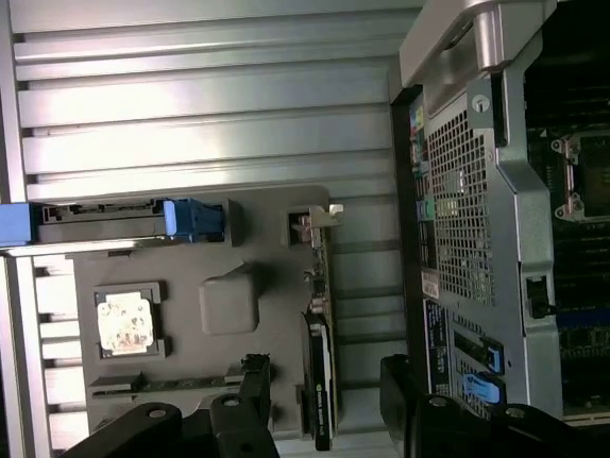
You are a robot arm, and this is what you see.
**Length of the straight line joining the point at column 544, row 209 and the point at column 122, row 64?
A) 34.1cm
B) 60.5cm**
A

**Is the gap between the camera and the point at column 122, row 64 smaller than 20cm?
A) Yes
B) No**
B

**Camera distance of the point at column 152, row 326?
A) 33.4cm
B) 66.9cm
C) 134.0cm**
A

